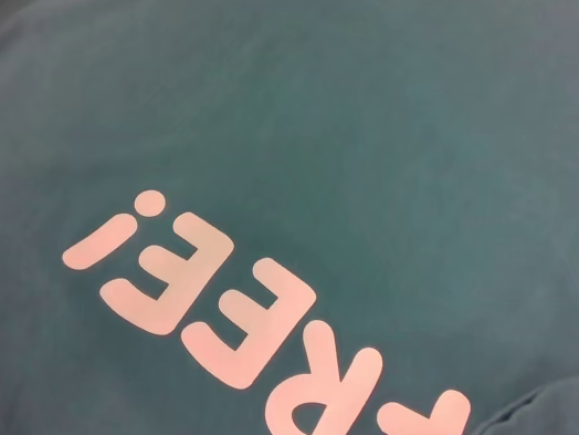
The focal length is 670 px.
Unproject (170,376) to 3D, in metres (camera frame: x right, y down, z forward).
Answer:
(-0.047, 0.063, 0.265)

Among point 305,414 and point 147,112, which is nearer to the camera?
point 305,414

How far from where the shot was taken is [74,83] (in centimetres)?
33.6

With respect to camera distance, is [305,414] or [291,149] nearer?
[305,414]

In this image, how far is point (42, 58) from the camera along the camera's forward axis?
0.34 m

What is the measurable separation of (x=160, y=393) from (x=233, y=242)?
0.07m

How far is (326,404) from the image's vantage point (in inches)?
10.29

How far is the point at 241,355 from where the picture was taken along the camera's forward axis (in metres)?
0.27

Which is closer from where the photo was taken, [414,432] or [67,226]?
[414,432]

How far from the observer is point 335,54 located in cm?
35.9

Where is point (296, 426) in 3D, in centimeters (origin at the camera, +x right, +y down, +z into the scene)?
(0.3, 7.9, 25.6)

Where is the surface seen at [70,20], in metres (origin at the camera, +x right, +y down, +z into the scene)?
(-0.117, -0.106, 0.360)

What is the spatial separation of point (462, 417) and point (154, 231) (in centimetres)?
15.0

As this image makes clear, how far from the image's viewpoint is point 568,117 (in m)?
0.34

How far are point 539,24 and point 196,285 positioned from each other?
9.62 inches

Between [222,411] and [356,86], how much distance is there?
0.18 meters

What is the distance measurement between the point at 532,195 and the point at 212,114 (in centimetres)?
15.9

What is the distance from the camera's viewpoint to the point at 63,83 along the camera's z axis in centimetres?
33.5

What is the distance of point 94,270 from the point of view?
0.29m

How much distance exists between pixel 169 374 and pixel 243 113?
13.6cm

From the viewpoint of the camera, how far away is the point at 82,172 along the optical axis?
312 mm
